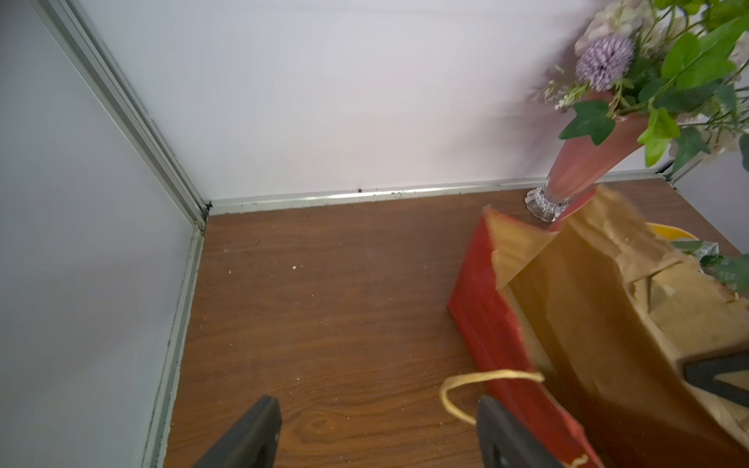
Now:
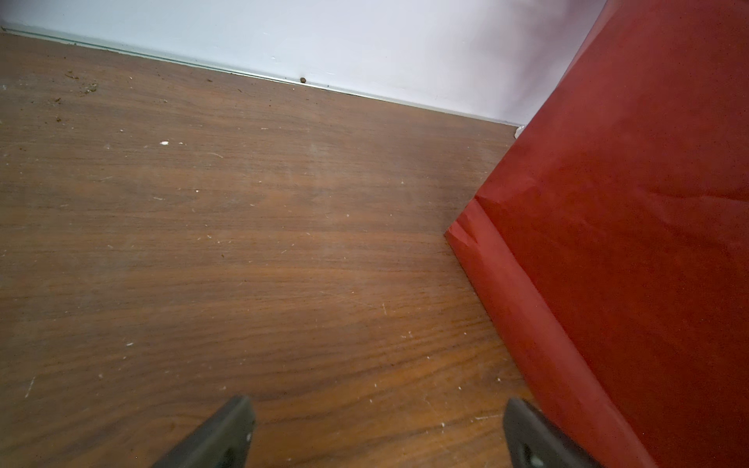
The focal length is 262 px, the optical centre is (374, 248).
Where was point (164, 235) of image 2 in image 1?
[302, 323]
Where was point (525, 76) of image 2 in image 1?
[532, 149]
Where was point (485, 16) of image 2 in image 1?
[484, 128]
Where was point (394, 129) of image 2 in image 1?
[421, 222]
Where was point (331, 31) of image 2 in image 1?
[374, 166]
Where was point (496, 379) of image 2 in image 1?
[477, 401]
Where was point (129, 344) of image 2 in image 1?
[298, 378]
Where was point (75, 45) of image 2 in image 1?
[246, 212]
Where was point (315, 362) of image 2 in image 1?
[375, 388]
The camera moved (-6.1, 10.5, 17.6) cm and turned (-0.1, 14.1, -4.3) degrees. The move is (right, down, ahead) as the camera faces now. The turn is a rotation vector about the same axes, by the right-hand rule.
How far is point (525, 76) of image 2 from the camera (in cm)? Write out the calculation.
Match in image 1: (532, 149)
Lens distortion: small, but non-square pixels can throw off triangulation
Estimated depth ≈ 47.3 cm
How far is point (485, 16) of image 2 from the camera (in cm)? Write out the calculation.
Match in image 1: (484, 128)
Lens distortion: small, but non-square pixels can throw off triangulation
Estimated depth ≈ 38.2 cm
